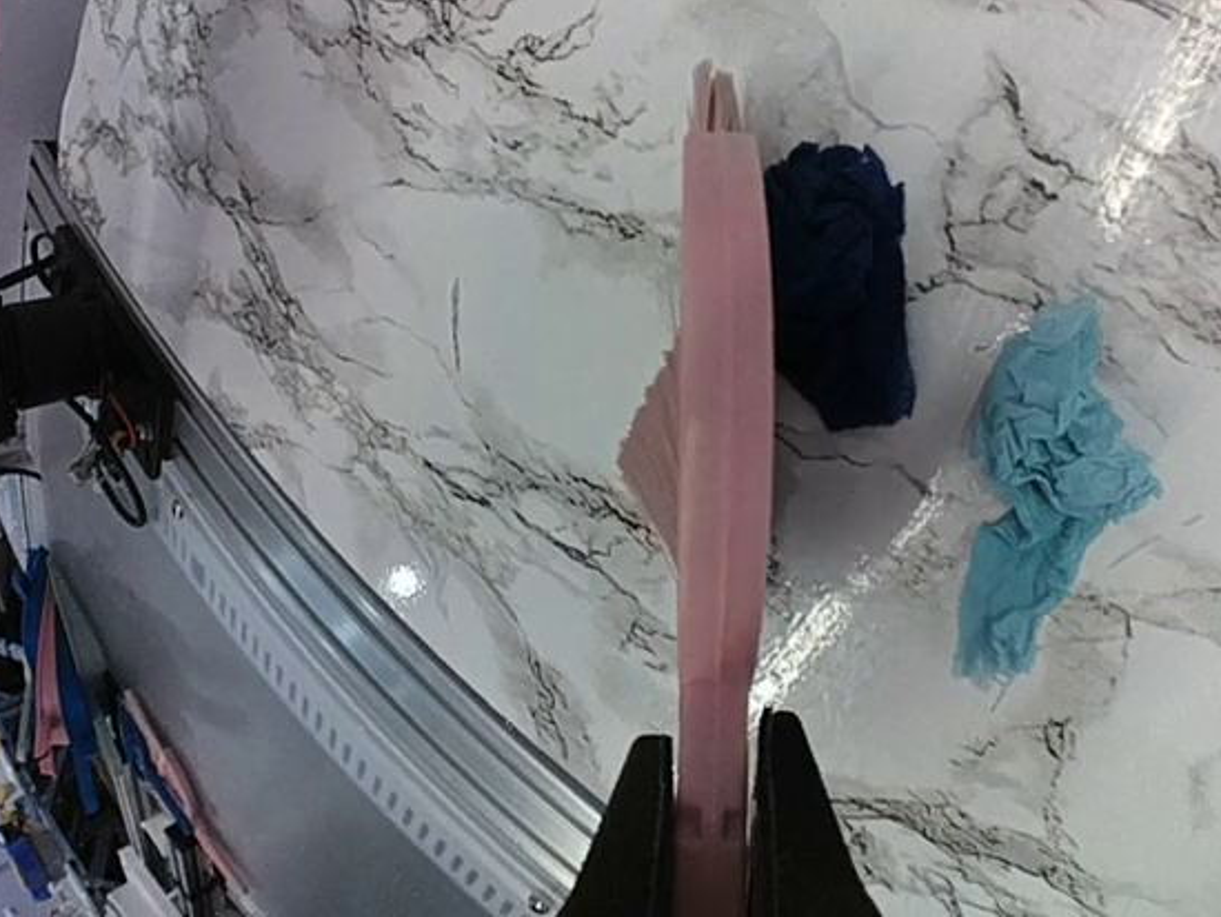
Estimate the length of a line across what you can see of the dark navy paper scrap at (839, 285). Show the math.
True size ≈ 6.5 cm
Endpoints: (832, 146), (848, 429)
Size in pixels = √((848 - 832)² + (429 - 146)²) = 283 px
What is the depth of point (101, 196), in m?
0.361
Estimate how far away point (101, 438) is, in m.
0.361
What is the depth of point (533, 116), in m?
0.202
